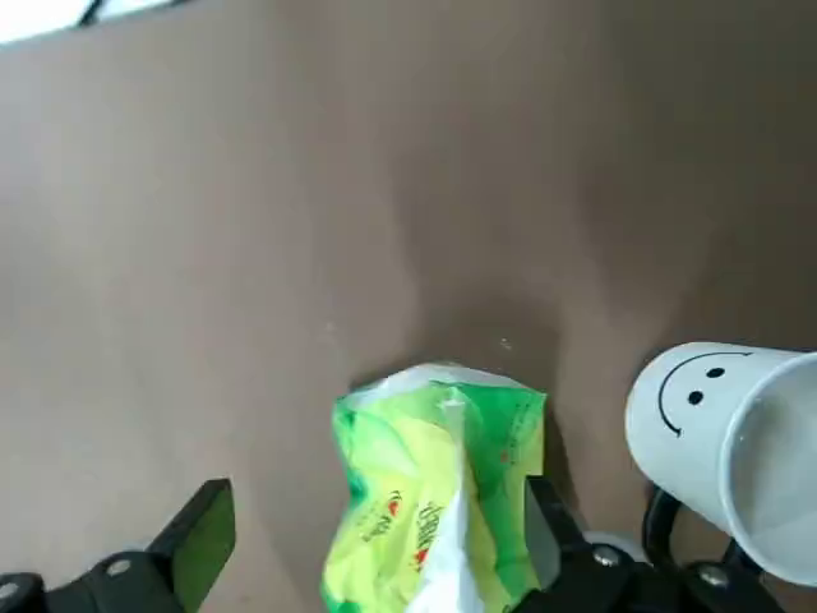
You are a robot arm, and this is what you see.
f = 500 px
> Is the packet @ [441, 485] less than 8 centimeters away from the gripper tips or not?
yes
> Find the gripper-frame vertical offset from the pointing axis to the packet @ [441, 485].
down by 2.1 centimeters
